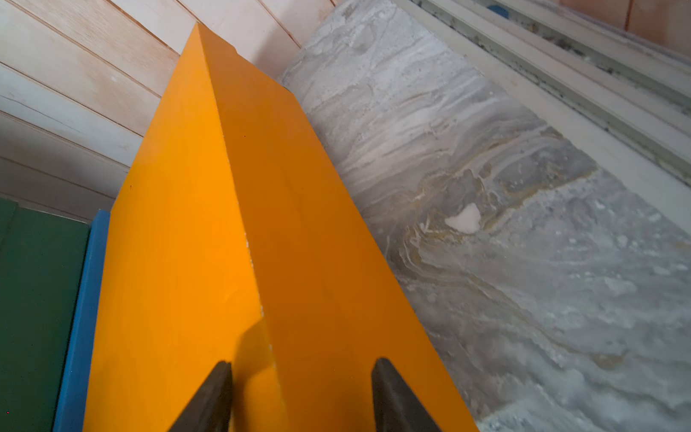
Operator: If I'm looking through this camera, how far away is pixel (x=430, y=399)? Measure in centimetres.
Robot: It's 14.2 centimetres away.
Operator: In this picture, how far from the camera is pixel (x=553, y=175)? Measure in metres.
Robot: I'd say 0.191 metres.
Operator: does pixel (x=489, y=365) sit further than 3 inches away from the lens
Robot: Yes.
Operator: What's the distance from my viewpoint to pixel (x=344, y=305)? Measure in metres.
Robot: That's 0.137 metres.
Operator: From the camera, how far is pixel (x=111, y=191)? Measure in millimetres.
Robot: Somewhere near 461 millimetres.
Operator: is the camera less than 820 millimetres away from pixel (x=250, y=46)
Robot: Yes.
